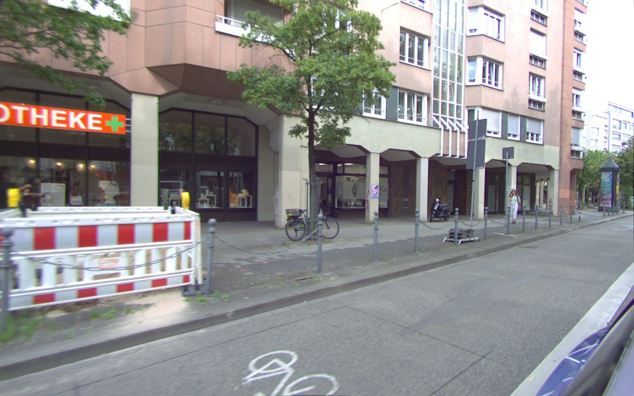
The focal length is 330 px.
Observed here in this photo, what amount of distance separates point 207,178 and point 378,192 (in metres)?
8.93

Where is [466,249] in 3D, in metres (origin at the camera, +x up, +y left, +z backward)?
(-1.39, -4.00, -8.51)

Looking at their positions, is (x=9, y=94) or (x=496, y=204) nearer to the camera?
(x=9, y=94)

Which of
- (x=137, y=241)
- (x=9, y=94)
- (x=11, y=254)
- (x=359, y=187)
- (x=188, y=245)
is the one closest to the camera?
(x=11, y=254)

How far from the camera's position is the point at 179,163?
1323 centimetres

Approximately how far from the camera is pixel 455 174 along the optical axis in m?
21.1

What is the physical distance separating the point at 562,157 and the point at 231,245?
23966 mm

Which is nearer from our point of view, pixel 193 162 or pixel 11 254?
pixel 11 254

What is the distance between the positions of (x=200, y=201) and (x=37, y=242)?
34.4ft

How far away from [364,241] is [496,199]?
59.2 feet

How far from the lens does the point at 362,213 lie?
58.1ft

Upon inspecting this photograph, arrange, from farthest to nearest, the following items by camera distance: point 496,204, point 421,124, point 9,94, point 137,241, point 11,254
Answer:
point 496,204 > point 421,124 > point 9,94 > point 137,241 > point 11,254

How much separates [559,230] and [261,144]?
13010mm

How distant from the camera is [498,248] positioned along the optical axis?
938 centimetres

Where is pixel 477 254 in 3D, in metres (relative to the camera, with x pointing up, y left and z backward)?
(-1.51, -4.28, -8.49)

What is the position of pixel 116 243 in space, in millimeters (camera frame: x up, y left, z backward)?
(-587, 2453, -4097)

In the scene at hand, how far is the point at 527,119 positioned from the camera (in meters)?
20.4

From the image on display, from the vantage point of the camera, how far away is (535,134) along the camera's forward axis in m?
20.8

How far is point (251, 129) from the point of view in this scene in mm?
16150

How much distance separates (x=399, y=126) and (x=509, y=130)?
878 centimetres

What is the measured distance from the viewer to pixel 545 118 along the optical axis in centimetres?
2146

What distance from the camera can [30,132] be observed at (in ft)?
48.1
